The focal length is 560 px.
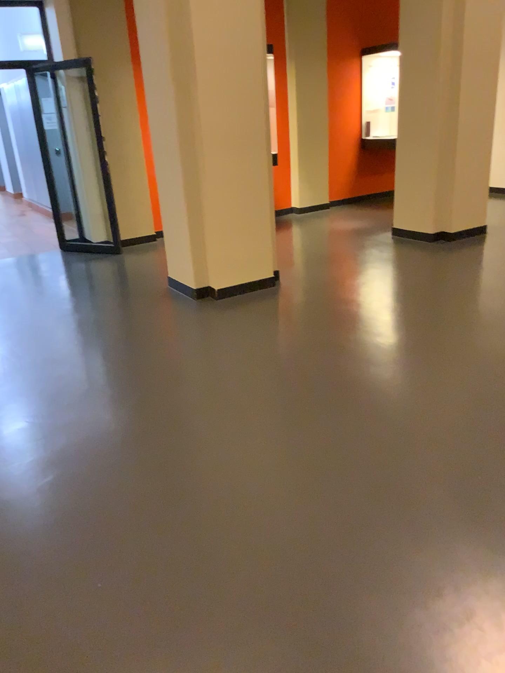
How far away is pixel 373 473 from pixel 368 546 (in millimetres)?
417

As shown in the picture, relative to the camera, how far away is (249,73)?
162 inches

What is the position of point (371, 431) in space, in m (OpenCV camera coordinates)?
(0.54, 0.46, 2.54)

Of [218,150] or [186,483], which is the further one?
[218,150]

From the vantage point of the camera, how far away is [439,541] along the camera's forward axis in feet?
6.16

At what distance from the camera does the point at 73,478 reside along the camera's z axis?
2352mm

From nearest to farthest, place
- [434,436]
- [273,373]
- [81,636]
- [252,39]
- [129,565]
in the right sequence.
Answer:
[81,636]
[129,565]
[434,436]
[273,373]
[252,39]

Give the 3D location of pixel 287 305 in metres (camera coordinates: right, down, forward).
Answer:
(0.27, -0.18, 4.25)

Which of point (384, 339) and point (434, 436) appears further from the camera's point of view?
point (384, 339)

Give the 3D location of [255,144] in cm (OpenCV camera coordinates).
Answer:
(3, -144, 434)

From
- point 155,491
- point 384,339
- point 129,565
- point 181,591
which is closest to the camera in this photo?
point 181,591

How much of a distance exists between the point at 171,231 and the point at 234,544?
312cm

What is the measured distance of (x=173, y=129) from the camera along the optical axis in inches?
162

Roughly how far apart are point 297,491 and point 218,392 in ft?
3.12

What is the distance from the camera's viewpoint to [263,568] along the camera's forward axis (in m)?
1.82

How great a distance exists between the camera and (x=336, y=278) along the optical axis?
4801 mm

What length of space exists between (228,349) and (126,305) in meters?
1.34

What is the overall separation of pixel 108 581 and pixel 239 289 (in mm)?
3090

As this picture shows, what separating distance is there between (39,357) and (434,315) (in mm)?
2650

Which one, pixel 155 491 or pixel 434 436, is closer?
pixel 155 491

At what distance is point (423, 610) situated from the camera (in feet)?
5.34

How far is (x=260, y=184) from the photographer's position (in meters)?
4.45

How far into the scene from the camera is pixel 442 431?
2502 mm
